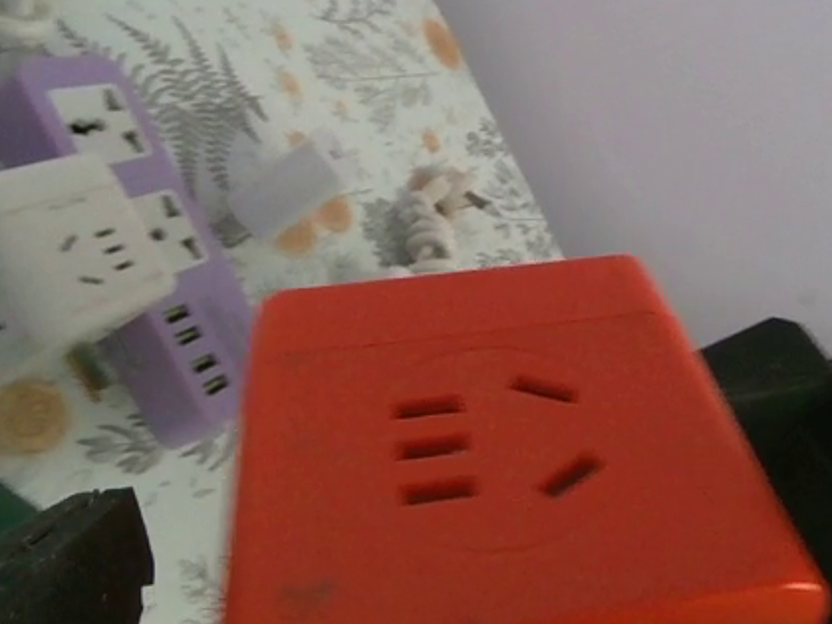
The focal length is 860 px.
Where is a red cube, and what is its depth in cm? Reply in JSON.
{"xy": [517, 541], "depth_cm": 8.5}
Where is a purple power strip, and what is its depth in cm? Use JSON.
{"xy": [60, 110], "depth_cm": 32.6}
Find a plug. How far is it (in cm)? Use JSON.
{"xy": [32, 265], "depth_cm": 26.1}
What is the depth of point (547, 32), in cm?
75.0
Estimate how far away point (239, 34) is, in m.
0.488
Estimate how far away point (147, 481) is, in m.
0.324
